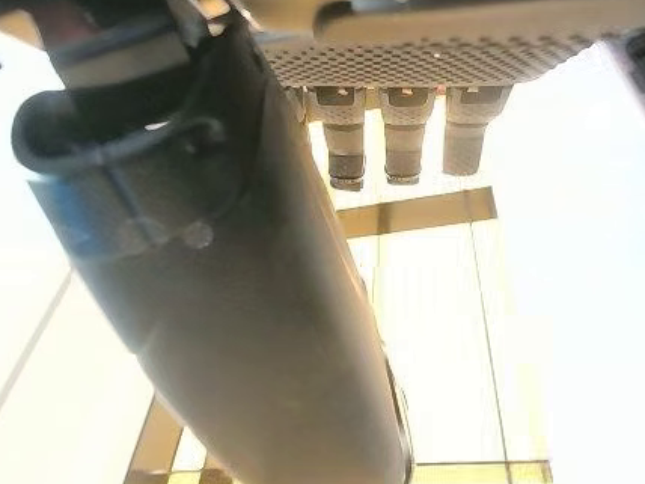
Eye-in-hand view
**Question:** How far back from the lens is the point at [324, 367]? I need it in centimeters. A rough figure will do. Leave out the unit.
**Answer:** 7

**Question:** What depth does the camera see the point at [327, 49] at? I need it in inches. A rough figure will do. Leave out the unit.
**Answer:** 3

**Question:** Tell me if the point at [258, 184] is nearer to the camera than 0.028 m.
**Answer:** no

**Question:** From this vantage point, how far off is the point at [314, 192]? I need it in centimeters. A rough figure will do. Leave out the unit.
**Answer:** 7

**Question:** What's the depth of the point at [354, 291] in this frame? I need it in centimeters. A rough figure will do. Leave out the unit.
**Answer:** 8

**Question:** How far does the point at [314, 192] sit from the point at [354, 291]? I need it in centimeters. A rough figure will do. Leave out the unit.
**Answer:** 2

